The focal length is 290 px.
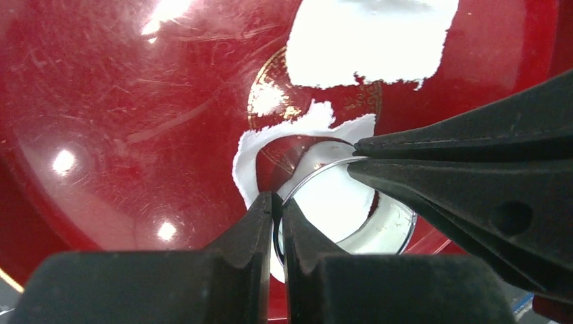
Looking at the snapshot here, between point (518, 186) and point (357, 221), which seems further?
point (357, 221)

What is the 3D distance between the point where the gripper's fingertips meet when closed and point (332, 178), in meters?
0.030

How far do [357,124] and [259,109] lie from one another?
5.2cm

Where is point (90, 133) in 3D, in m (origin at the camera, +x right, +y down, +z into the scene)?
(-0.083, -0.014, 0.125)

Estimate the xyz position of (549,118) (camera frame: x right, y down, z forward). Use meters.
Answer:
(0.064, -0.011, 0.068)

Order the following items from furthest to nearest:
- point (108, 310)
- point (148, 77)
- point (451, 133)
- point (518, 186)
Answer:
point (148, 77) > point (451, 133) > point (518, 186) > point (108, 310)

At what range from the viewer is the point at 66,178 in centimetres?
12.9

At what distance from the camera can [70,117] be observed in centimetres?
12.1

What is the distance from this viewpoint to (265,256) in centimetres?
8.0

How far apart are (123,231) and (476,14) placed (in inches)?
8.17

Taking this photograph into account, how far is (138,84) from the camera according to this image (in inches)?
4.82

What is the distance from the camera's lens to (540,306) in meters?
0.098

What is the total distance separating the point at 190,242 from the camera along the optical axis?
0.156m

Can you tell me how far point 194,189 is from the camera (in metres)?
0.145

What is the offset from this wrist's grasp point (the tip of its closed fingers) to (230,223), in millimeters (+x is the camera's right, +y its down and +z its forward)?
(-25, 14, 8)

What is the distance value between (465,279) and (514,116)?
66mm

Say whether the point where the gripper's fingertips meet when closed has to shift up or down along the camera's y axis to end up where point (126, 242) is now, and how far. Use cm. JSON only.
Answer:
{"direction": "down", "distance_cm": 2.2}

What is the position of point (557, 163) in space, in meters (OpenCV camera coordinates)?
(0.061, 0.000, 0.063)

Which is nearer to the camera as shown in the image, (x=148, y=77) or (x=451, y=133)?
(x=451, y=133)

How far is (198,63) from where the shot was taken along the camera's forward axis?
125mm

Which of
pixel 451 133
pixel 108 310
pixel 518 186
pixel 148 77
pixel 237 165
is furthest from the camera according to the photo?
pixel 237 165

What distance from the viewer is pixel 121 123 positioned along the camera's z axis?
127mm

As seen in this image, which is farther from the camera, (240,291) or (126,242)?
(126,242)

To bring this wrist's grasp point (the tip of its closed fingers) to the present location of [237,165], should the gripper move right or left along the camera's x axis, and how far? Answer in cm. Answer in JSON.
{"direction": "left", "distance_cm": 1.9}

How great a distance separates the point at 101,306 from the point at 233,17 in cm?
11.9

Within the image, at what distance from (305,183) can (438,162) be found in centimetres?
6.7

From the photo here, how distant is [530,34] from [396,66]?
8.1 centimetres
